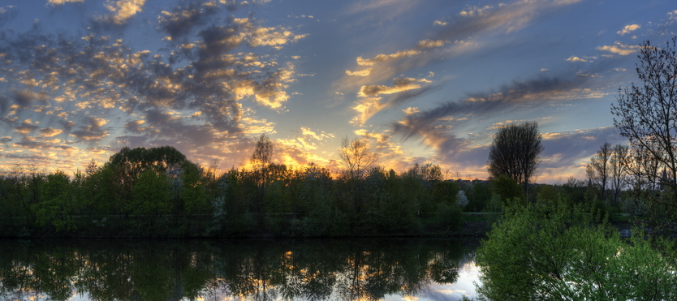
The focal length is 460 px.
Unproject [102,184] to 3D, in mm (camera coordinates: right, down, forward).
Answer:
(-33727, 4958, 66777)

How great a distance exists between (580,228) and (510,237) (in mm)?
1952

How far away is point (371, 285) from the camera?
2748cm

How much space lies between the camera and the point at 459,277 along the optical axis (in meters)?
30.3

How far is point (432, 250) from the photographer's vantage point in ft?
151

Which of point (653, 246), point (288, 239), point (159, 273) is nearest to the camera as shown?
point (653, 246)

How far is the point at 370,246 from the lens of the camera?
49267mm

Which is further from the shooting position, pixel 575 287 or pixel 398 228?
pixel 398 228

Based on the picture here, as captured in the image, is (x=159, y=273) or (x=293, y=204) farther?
(x=293, y=204)

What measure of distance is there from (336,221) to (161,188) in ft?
78.2

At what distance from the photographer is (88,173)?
72.3 m

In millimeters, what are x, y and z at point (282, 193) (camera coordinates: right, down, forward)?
(-7630, 5919, 62961)

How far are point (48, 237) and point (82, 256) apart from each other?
81.8 ft

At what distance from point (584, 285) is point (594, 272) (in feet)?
1.76

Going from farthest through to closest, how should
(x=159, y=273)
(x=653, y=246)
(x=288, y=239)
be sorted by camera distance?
(x=288, y=239), (x=159, y=273), (x=653, y=246)

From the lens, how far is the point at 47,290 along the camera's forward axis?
90.7 ft

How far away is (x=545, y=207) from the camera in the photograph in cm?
1309

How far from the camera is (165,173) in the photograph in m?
68.3

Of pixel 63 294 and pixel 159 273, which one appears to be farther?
pixel 159 273

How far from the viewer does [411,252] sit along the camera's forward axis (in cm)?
4384

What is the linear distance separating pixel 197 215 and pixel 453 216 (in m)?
34.2

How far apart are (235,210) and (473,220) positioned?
3264 cm

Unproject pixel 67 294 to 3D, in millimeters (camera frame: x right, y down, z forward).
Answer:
(-15392, 8208, 26420)
